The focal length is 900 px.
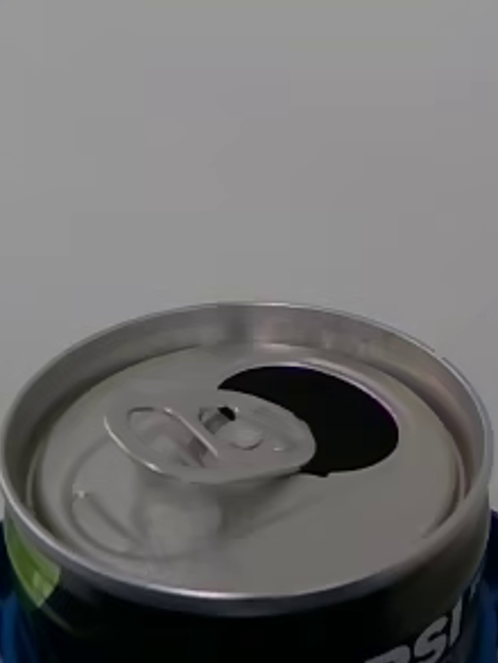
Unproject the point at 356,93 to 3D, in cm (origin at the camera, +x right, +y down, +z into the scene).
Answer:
(2.7, -5.9, 21.6)

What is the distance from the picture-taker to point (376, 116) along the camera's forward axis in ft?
0.707

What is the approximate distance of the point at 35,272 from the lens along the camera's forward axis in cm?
31.0

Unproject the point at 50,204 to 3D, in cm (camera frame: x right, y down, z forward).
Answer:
(-6.6, -4.2, 29.3)

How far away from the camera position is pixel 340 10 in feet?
0.688

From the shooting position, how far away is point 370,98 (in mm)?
214

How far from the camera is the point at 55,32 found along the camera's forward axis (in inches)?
10.43

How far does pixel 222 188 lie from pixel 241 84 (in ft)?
0.101

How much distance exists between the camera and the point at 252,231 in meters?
0.250

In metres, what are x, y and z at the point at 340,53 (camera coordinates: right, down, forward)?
(0.023, -0.069, 0.214)

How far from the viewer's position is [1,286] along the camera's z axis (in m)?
0.324

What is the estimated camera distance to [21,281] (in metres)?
0.317

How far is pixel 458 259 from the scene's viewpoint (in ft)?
0.714
